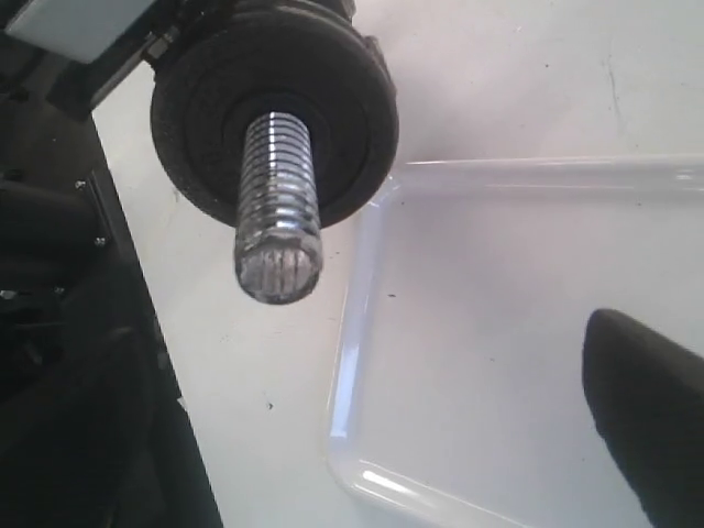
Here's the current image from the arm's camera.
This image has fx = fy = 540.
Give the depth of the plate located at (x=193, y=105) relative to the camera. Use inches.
Roughly 6.9 inches.
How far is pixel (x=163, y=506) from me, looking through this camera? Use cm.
Depth: 39.8 centimetres.
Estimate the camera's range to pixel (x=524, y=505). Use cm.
The camera is 26.5 centimetres from pixel (x=524, y=505).
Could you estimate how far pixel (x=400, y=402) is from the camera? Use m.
Close to 0.314 metres.
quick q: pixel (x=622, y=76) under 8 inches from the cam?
No
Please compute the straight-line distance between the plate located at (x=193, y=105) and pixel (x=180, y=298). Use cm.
Close to 29.6 centimetres.
